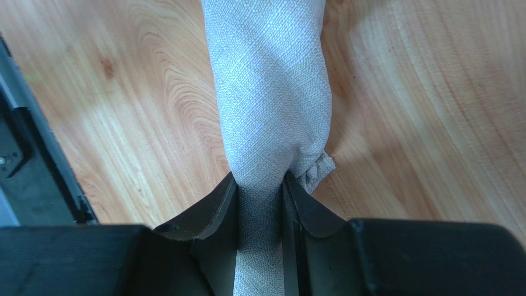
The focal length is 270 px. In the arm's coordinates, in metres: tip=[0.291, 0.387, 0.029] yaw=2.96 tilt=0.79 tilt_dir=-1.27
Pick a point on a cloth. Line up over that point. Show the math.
Cloth: at (273, 89)
Going straight down, the gripper lands at: (268, 171)
Gap right in the picture ~ 0.020 m
Gap up in the picture ~ 0.048 m
Picture right, in the arm's axes = (cos(yaw), sin(yaw)) = (cos(2.96), sin(2.96)) = (-0.984, 0.181)
Picture up, in the arm's axes = (-sin(yaw), cos(yaw)) = (-0.181, -0.984)
Move = gap right * picture right + gap up * picture up = 0.020 * (-0.984, 0.181) + 0.048 * (-0.181, -0.984) = (-0.028, -0.044) m
New position = tip + move = (0.291, 0.387) + (-0.028, -0.044) = (0.263, 0.343) m
Length of the move = sqrt((-0.028)**2 + (-0.044)**2) = 0.052 m
Already lined up (within 0.02 m)? 0.052 >= 0.02, so no
